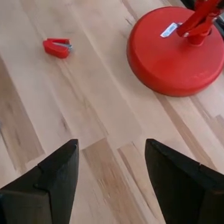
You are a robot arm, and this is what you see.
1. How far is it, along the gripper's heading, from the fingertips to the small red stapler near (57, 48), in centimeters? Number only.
22.2
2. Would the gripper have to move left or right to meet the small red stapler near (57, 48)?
left
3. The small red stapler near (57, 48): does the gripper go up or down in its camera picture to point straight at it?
up
